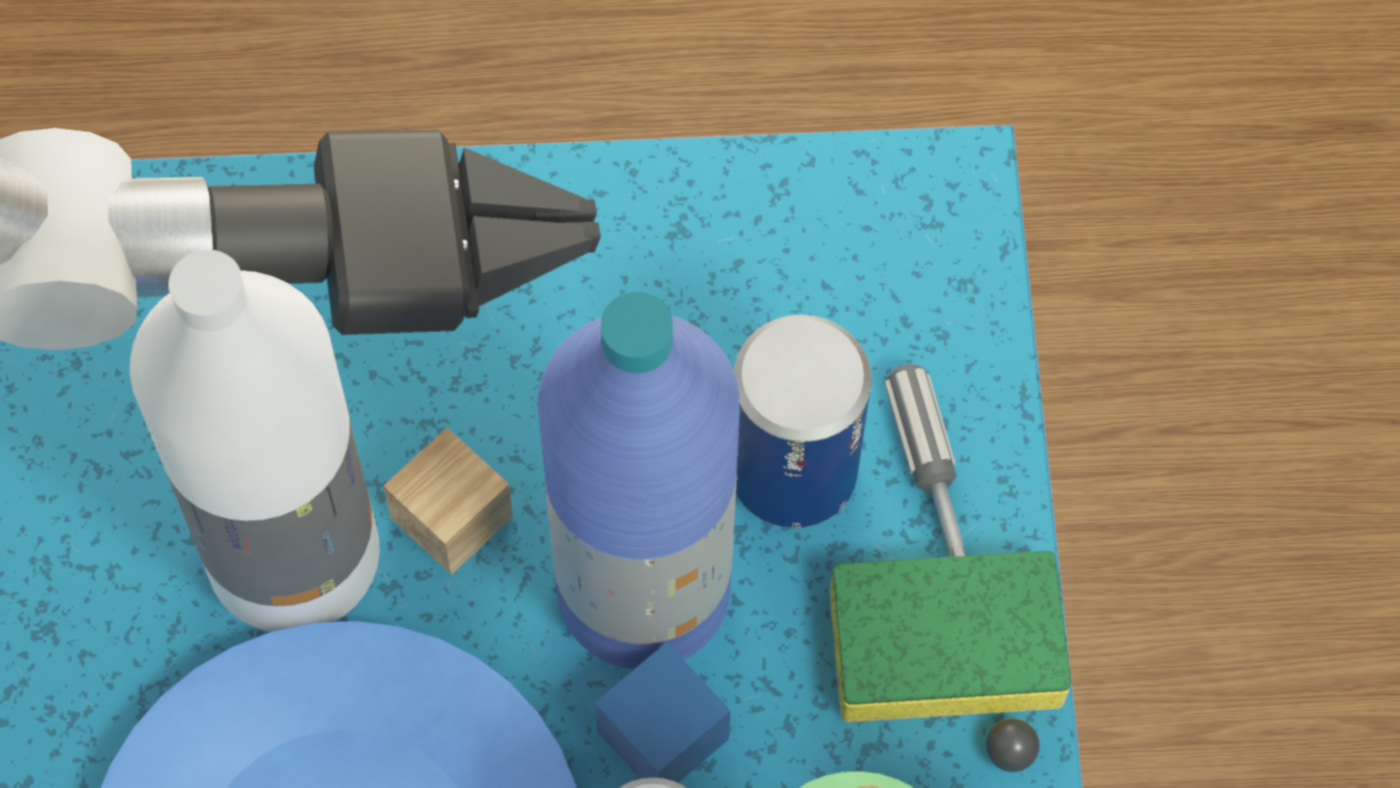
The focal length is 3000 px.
Measured from the camera, point column 6, row 175 is 1.37 metres away.
Looking at the bottle at column 257, row 443 and the screwdriver at column 925, row 443, the one further back is the screwdriver.
The block at column 449, row 500 appears at a camera distance of 1.49 metres.
The estimated depth of point column 337, row 405 from the camera is 1.34 metres.
The image puts point column 878, row 605 at a depth of 1.48 metres.
The range from the camera to point column 229, row 576 is 1.44 metres.
